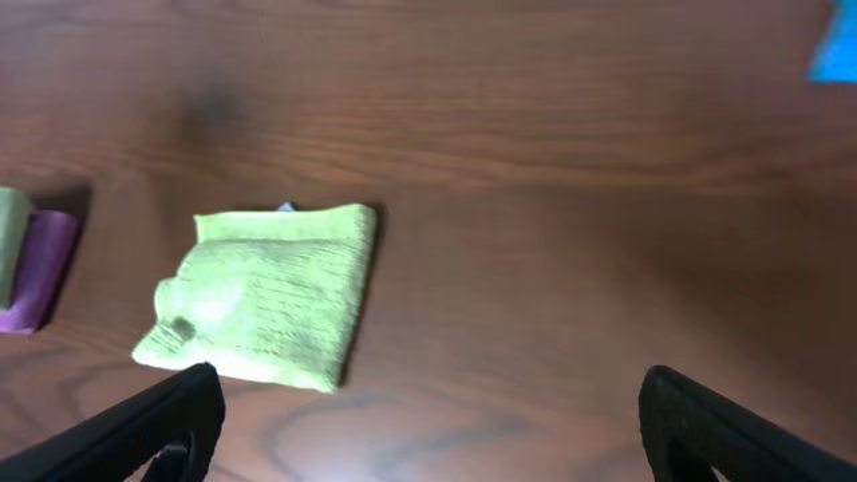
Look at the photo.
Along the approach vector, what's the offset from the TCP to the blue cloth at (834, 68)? approx. 28.0 centimetres
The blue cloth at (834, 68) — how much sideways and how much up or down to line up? right by 30.8 centimetres, up by 5.3 centimetres
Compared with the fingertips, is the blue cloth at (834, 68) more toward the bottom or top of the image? top
